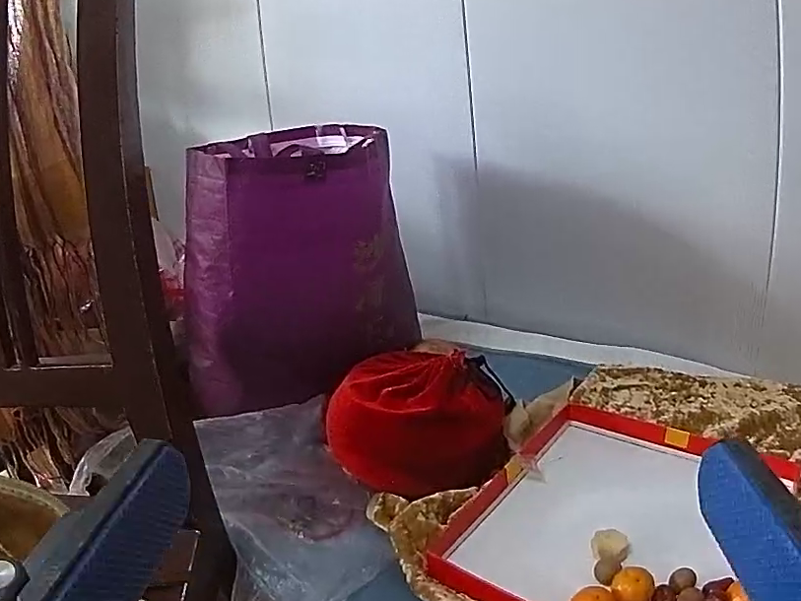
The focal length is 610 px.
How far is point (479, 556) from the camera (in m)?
0.464
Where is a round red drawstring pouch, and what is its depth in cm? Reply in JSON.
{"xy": [414, 426], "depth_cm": 53.4}
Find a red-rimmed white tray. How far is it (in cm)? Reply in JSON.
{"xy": [595, 470], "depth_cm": 56.0}
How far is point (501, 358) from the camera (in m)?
0.781
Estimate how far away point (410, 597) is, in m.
0.428
